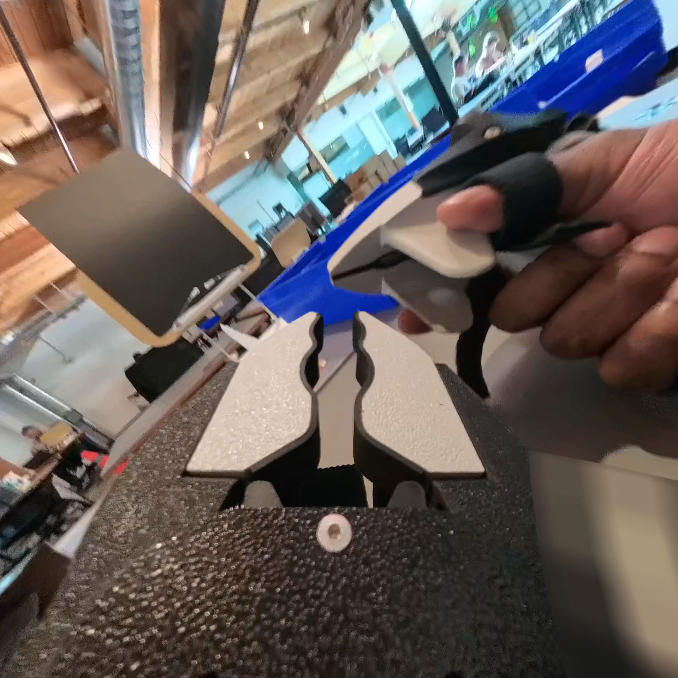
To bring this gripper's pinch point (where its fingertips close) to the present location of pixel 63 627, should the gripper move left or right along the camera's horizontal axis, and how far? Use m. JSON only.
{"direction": "left", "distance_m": 0.040}

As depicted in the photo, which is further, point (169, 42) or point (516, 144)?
point (169, 42)

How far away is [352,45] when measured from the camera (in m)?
4.99

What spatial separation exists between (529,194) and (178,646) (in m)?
0.15

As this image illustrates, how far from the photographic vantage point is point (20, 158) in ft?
10.45

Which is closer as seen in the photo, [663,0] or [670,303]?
[670,303]

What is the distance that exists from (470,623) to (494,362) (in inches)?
7.35

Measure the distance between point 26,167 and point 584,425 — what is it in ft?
17.36

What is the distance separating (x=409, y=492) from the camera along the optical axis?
58 mm

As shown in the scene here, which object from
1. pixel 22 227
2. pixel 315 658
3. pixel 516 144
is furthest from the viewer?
pixel 22 227

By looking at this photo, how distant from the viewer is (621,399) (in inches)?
5.33

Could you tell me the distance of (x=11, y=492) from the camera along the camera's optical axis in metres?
2.83

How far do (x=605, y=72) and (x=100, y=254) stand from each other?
3.433 ft

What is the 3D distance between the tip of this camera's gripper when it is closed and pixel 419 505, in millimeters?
99

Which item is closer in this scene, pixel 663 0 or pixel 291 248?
pixel 663 0

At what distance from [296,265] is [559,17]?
20.440 ft

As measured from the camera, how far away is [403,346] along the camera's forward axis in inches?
4.02

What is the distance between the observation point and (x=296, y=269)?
60.5 centimetres

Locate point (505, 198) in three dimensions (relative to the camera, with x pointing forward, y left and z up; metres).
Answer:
(0.107, -0.063, 0.053)

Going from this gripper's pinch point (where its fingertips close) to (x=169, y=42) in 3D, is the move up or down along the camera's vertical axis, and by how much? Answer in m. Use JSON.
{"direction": "up", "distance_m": 2.586}

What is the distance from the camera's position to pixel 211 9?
6.625ft

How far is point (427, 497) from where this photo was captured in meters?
0.06

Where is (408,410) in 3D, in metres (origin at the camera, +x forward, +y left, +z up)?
(0.077, -0.019, -0.019)

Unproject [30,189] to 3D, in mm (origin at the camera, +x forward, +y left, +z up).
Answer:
(3322, 3598, 1746)

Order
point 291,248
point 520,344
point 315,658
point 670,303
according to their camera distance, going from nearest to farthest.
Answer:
1. point 315,658
2. point 670,303
3. point 520,344
4. point 291,248

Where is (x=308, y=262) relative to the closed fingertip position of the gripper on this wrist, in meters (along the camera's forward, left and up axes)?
(0.481, 0.066, 0.157)

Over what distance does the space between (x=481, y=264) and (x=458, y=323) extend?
1.46 inches
